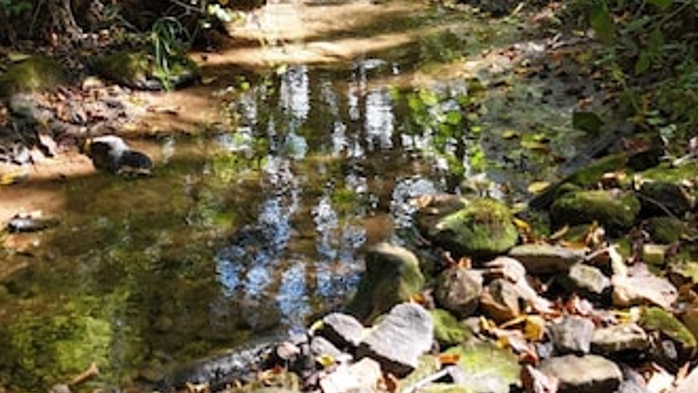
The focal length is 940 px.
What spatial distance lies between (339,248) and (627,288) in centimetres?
132

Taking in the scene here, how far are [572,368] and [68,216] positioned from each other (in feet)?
8.58

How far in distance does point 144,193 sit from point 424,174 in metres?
1.54

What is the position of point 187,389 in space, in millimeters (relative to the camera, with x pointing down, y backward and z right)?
(705, -3463, -593)

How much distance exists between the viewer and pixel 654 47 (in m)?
5.77

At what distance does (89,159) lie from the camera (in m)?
5.34

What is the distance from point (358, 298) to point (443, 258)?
0.51 metres

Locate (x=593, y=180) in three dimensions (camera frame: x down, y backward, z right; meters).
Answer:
(-0.08, -4.75, 1.22)

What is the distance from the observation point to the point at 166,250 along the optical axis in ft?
14.7

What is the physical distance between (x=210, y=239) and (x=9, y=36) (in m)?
2.50

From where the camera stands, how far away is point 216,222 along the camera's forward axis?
15.6 feet

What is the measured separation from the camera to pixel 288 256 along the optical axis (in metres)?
4.43

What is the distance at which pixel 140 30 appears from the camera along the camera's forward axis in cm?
673

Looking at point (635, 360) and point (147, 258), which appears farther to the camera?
point (147, 258)

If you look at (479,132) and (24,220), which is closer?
(24,220)

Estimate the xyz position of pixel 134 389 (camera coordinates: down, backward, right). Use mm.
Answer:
(715, -3499, -796)

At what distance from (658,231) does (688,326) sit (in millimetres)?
646

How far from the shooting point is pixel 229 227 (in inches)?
185

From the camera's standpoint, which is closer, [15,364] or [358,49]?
[15,364]

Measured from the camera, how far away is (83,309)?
13.0 feet

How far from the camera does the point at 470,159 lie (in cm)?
540

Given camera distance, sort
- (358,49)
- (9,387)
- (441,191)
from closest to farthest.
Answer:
(9,387), (441,191), (358,49)

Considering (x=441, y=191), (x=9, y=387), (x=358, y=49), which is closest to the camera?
(x=9, y=387)
